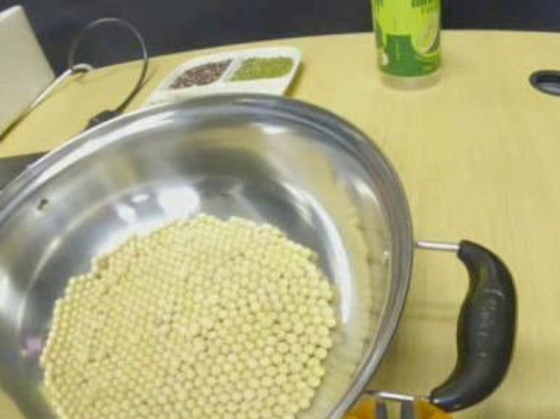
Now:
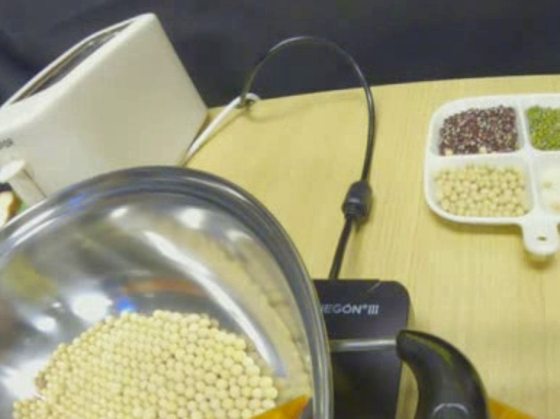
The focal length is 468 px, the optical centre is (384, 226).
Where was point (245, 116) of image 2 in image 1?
[78, 81]
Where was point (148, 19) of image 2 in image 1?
[16, 9]
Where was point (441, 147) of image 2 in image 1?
[169, 86]
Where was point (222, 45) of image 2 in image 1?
[79, 30]
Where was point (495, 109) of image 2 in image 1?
[223, 61]
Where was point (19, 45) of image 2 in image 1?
out of view
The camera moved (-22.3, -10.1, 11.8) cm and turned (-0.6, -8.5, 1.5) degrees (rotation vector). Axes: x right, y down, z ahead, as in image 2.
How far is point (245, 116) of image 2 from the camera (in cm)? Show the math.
Same point in image 1: (78, 81)
Lens distortion: too large to triangulate
Depth: about 51.0 cm
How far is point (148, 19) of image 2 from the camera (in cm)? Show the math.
Same point in image 1: (16, 9)
Lens distortion: too large to triangulate
Depth: about 38.6 cm
